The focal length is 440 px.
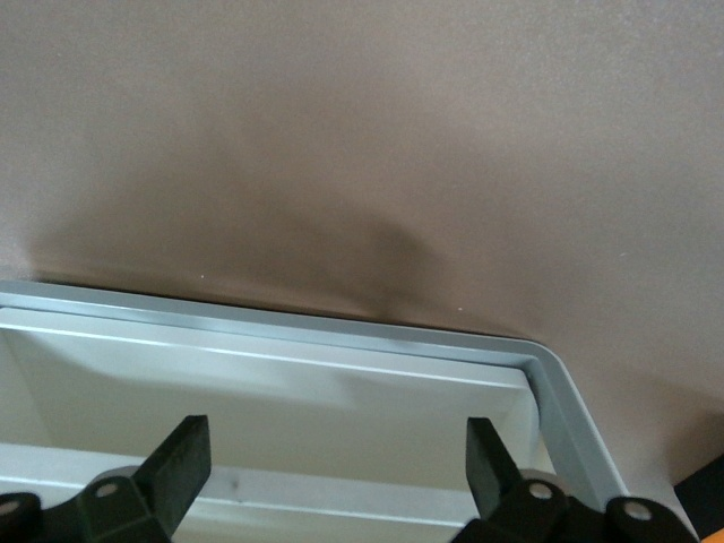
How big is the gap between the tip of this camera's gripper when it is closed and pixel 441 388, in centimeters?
6.1

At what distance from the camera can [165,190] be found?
186 mm

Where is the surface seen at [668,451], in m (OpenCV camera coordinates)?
(0.179, 0.104, 0.258)

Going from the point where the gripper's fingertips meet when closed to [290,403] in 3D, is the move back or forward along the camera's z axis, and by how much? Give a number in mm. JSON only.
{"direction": "forward", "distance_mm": 52}

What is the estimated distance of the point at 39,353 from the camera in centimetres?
20.4

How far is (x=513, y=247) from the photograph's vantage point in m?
0.19

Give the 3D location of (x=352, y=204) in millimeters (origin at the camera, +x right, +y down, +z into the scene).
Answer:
(-6, -30, 185)

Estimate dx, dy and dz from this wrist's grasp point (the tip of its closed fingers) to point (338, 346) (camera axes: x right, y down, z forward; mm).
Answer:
(-2, -29, 41)

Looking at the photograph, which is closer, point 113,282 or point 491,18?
point 491,18

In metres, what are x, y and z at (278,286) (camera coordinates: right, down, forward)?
(-0.041, 0.005, 0.210)

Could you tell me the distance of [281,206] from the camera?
187mm

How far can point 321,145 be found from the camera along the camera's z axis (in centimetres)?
17.1

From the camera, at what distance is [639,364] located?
22.2cm

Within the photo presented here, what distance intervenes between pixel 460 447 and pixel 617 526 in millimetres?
143

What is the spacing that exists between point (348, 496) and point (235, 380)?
86mm

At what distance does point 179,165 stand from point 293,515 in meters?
0.14

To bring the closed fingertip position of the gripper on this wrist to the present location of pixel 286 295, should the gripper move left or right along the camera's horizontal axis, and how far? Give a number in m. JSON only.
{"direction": "left", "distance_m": 0.028}

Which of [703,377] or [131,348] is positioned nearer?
[131,348]

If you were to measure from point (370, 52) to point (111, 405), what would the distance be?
21.1 cm

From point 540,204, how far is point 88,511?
17.7 centimetres

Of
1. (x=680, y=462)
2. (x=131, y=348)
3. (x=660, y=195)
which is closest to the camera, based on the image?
(x=660, y=195)

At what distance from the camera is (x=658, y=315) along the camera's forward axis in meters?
0.20

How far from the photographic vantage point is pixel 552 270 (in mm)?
195

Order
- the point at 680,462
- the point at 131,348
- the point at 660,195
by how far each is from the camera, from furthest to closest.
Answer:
the point at 680,462 > the point at 131,348 > the point at 660,195

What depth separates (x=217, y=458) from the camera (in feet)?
0.82

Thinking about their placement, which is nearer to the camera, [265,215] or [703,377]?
[265,215]

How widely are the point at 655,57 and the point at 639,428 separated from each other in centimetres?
19.9
